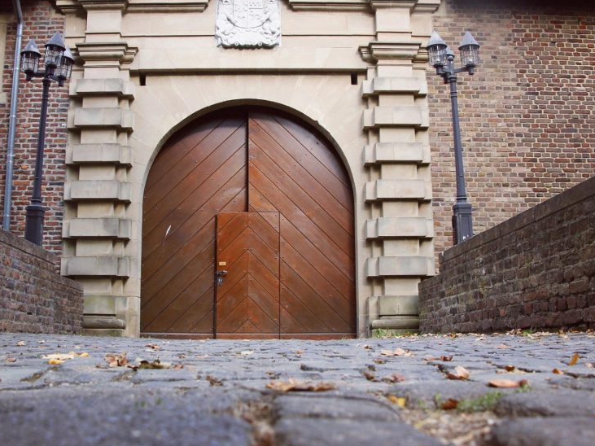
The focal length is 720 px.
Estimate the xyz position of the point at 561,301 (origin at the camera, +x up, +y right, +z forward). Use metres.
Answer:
(-0.64, 2.16, 6.01)

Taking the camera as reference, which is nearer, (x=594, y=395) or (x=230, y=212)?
(x=594, y=395)

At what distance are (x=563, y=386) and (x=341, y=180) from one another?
8063 mm

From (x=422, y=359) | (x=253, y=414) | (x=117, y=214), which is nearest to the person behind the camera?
(x=253, y=414)

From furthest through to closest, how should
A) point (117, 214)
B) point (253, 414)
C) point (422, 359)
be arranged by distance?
point (117, 214) > point (422, 359) > point (253, 414)

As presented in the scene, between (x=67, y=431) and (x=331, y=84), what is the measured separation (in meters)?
9.16

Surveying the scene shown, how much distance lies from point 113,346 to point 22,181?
5320mm

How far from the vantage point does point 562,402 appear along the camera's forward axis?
76.6 inches

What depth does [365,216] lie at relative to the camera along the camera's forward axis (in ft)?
32.7

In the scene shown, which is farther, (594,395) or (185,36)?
(185,36)

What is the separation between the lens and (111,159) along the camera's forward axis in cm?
963

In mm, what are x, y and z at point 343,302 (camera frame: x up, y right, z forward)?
(-1109, 634, 10087)

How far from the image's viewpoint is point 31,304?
7.60 metres

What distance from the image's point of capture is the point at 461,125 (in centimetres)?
1040

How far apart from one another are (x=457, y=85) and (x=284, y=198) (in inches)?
119

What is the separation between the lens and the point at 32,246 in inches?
304

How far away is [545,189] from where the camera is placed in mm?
10375

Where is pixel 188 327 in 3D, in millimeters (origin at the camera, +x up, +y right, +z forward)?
(-1453, -1516, 9917)

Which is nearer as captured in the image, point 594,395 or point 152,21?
point 594,395

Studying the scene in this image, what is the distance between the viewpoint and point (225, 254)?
32.9ft

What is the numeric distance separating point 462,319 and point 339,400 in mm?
6182

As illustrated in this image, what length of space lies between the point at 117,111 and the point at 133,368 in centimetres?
721

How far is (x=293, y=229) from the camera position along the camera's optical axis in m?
10.2
